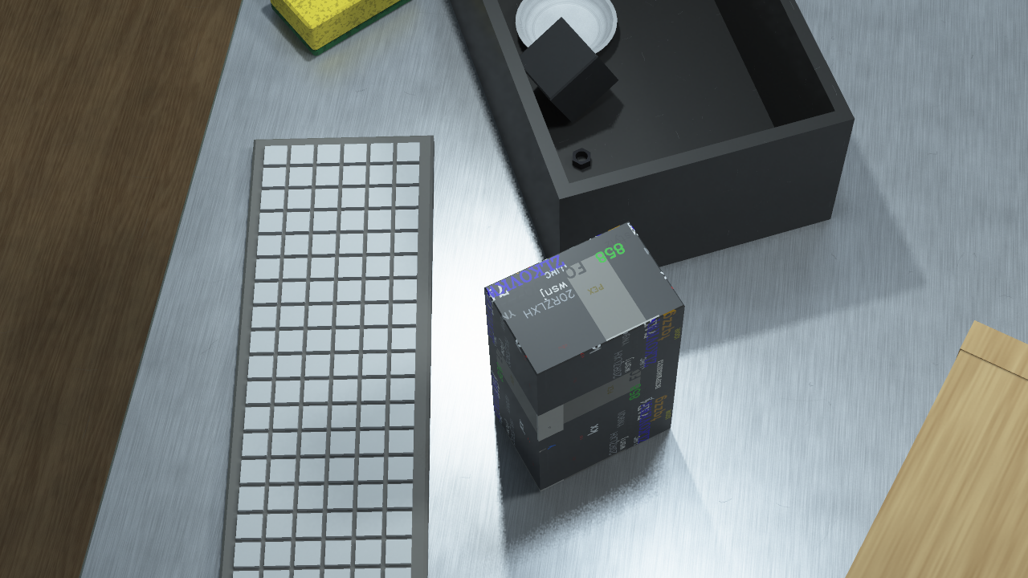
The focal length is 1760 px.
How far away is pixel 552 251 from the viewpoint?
3.902 feet

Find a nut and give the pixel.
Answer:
(584,154)

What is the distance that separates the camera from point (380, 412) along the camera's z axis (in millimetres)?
1150

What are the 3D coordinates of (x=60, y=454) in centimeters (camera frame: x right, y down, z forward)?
(-51.2, 18.7, 198.6)

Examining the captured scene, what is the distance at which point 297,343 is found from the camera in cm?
117.8

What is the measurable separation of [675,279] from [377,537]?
277mm

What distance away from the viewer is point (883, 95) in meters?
1.289

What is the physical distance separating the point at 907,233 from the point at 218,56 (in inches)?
49.45

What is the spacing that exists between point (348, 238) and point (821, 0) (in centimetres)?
41.1

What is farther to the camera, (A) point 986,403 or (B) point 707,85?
(B) point 707,85

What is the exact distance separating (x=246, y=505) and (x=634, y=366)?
0.879 feet

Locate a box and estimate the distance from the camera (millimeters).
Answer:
[584, 354], 1004 millimeters

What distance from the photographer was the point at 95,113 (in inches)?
87.66

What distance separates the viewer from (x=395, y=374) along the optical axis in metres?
1.164

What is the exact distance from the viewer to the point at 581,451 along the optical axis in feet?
3.659

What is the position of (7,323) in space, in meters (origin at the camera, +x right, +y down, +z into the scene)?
(-0.598, 0.040, 2.075)

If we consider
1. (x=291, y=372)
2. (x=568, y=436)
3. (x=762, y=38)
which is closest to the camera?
(x=568, y=436)

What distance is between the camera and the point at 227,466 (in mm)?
1152

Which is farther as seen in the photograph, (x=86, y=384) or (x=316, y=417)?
(x=86, y=384)
